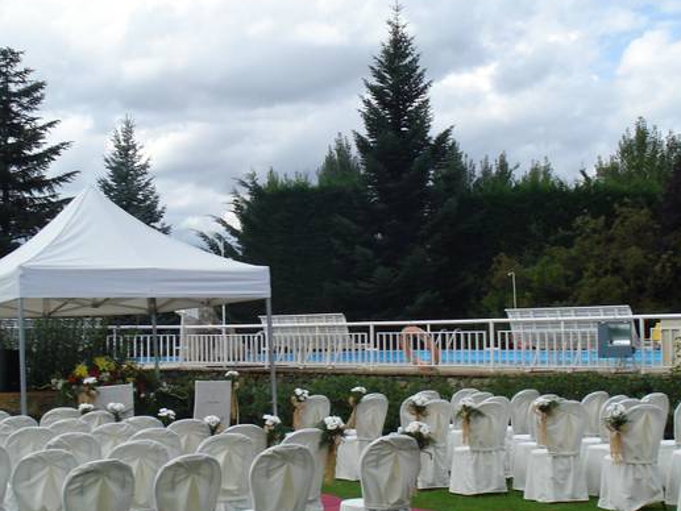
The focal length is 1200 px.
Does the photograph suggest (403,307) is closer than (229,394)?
No

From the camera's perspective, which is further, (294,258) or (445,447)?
(294,258)

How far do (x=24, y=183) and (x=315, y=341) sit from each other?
789 inches

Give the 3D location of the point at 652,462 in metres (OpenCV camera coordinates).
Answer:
(2.95, 1.96, 11.38)

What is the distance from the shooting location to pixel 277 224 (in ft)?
123

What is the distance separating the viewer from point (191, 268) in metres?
15.5

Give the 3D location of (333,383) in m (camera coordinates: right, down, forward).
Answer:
(-0.11, 2.12, 19.79)

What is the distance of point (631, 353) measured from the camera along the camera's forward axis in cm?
1770

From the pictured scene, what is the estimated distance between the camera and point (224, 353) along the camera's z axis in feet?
76.4

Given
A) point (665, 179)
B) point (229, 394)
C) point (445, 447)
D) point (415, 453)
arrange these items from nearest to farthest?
point (415, 453) → point (445, 447) → point (229, 394) → point (665, 179)

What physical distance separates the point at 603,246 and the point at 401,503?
23.9m

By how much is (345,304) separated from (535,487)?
24.9 metres

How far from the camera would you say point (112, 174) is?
151 feet

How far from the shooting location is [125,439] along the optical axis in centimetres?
1081

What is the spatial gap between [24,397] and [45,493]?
5.99 metres

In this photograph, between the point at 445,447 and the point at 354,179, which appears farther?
the point at 354,179

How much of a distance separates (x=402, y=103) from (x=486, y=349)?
66.2ft

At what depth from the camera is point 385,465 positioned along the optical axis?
28.3ft

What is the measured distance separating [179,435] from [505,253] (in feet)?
89.4

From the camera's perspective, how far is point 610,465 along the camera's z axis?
11485 millimetres

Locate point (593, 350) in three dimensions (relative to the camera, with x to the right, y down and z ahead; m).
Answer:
(3.83, 1.45, 18.20)

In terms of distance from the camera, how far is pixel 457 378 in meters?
19.1

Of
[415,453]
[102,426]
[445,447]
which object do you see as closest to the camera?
[415,453]
